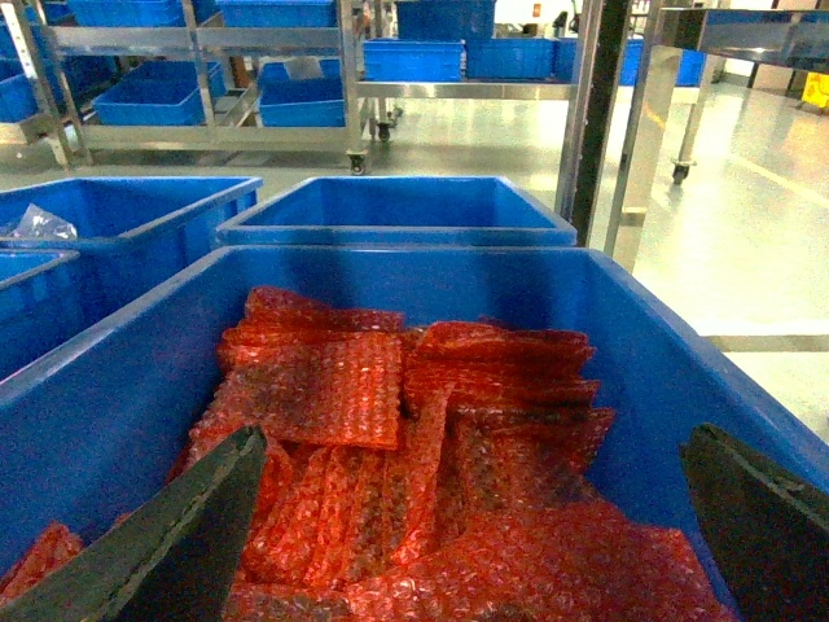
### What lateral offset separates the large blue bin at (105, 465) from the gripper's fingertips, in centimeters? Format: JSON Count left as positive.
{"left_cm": 18.3}

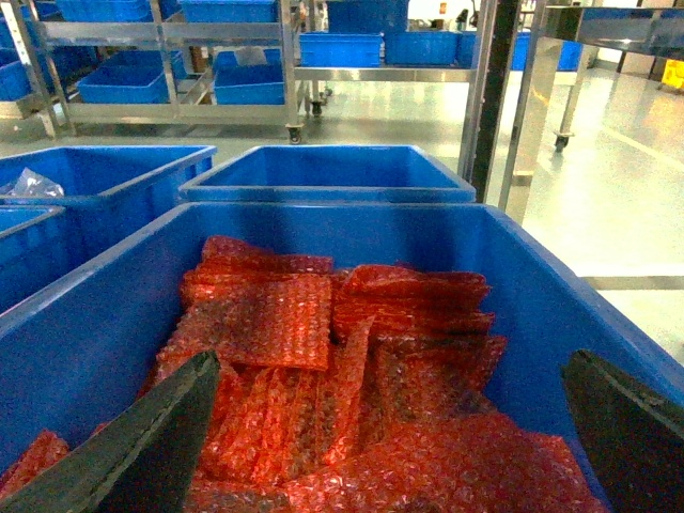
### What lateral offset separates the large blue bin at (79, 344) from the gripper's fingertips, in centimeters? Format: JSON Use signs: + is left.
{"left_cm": 18.5}

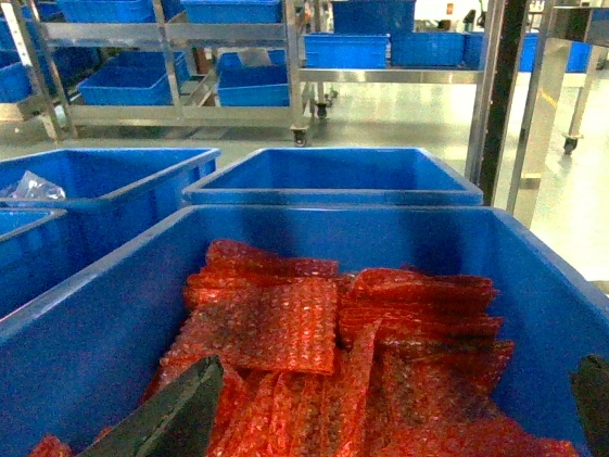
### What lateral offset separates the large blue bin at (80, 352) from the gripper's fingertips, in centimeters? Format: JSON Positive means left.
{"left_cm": 18.5}

